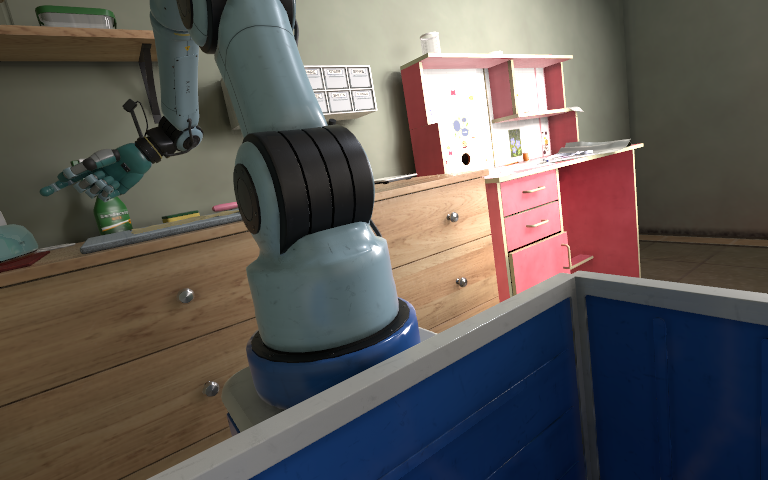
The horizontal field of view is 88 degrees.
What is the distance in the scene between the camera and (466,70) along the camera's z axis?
1.946 meters

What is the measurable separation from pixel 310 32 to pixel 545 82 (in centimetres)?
143.4

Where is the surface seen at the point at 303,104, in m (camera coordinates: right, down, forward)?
(-0.084, -0.141, 0.417)

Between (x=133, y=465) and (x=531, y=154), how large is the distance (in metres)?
2.198

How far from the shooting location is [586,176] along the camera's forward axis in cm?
224.9

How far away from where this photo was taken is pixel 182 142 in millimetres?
933

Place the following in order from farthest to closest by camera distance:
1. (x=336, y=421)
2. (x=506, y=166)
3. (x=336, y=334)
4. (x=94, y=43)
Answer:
(x=506, y=166)
(x=94, y=43)
(x=336, y=334)
(x=336, y=421)

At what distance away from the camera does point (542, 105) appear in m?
2.302

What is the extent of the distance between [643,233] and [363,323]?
11.095ft

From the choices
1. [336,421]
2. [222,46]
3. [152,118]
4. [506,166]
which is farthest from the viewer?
[506,166]

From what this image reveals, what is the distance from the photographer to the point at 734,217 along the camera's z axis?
2.641 m

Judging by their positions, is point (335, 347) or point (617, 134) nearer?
point (335, 347)

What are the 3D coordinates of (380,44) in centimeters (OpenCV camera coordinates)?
(-1.5, -84.7, 173.0)

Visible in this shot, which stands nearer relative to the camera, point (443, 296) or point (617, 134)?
point (443, 296)

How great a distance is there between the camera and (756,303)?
35.1cm

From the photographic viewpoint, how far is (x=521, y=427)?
1.470 feet

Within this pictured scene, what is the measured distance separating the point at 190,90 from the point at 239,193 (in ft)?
1.854

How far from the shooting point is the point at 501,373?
16.64 inches

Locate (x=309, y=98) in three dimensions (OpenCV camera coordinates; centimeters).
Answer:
(-7.9, -15.0, 42.4)

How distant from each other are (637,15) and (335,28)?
242.6cm

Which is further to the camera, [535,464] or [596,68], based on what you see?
[596,68]

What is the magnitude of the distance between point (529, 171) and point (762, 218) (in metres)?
2.111

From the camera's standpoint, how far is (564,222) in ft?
7.960
